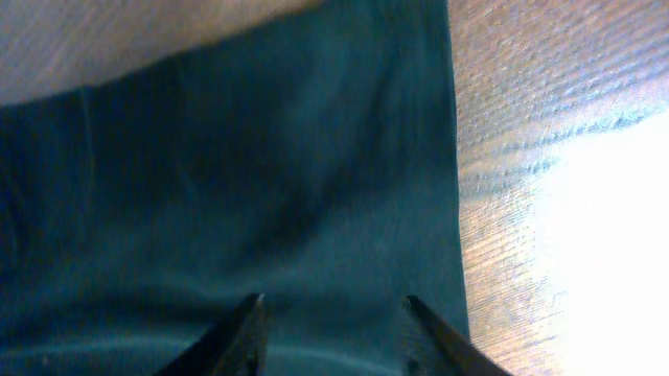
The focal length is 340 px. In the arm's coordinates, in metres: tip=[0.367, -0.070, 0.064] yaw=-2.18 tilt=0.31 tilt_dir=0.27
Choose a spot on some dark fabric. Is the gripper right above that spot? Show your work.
Dark fabric: at (228, 177)
Going straight down, the gripper lands at: (369, 225)
Gap right in the picture: about -0.075 m
Gap up in the picture: about 0.020 m
Picture right, in the arm's axes = (cos(yaw), sin(yaw)) = (cos(-2.18), sin(-2.18)) = (-0.572, -0.820)
Picture up, in the arm's axes = (-sin(yaw), cos(yaw)) = (0.820, -0.572)
Move = gap right * picture right + gap up * picture up = -0.075 * (-0.572, -0.820) + 0.020 * (0.820, -0.572) = (0.059, 0.050) m
Goal = tip + move = (0.367, -0.070) + (0.059, 0.050) = (0.426, -0.020) m
Length of the move = sqrt(0.059^2 + 0.050^2) = 0.077 m
Lined up (within 0.02 m)? 0.077 >= 0.02, so no
